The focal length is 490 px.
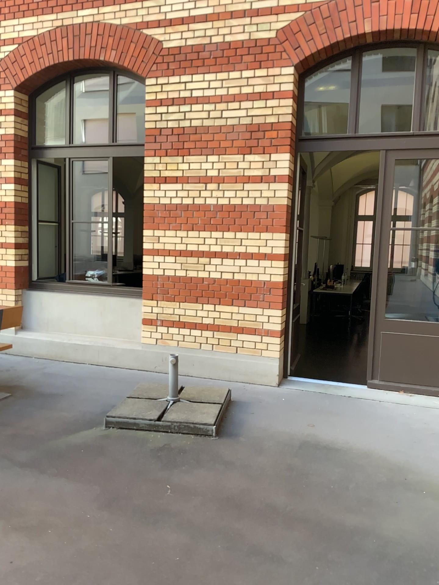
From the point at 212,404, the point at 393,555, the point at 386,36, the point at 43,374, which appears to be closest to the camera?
the point at 393,555

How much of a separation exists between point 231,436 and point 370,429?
112cm

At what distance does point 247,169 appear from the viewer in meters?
4.84

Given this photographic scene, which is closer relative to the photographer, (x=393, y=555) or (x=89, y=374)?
(x=393, y=555)

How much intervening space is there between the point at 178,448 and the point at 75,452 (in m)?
0.69

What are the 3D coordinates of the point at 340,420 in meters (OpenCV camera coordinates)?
(0.99, 1.06, 3.98)

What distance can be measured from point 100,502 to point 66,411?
1476 mm

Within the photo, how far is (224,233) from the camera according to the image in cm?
497

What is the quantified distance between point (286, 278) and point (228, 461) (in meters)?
2.16

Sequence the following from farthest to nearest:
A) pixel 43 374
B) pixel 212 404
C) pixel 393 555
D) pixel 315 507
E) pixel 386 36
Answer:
pixel 43 374
pixel 386 36
pixel 212 404
pixel 315 507
pixel 393 555

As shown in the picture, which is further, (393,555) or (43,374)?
(43,374)

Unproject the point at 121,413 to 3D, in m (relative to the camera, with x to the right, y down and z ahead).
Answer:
(-0.78, 0.97, 3.82)

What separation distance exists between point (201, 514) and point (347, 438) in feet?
4.87

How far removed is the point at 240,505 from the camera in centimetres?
267

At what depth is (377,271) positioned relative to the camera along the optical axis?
4832 mm

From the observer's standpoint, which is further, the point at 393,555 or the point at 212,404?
the point at 212,404

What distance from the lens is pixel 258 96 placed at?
15.5ft

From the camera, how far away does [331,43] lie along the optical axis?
4539 mm

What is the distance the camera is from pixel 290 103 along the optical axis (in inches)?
183

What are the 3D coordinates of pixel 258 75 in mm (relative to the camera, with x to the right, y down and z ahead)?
(369, -2094, 4723)

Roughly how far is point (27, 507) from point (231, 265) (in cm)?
300

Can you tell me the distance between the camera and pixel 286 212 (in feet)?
15.7

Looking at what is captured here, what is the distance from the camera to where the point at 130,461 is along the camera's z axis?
314cm
